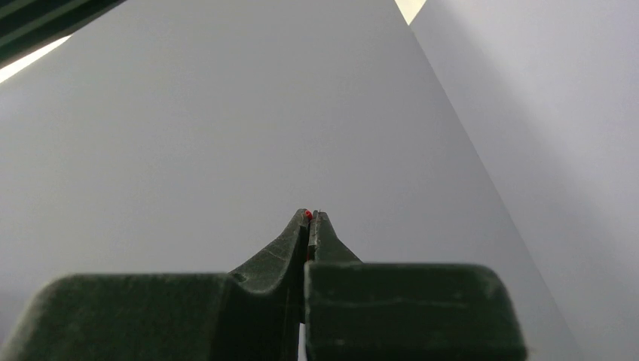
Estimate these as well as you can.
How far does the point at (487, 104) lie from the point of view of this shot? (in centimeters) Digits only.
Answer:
55.5
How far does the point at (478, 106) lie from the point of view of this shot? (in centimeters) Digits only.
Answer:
58.3
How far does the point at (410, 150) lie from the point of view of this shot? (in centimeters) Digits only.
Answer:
66.3
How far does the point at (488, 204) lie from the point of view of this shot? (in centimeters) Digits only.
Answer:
67.4
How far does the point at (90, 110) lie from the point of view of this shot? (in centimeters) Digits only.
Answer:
66.8
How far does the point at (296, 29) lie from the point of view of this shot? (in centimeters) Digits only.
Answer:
64.3
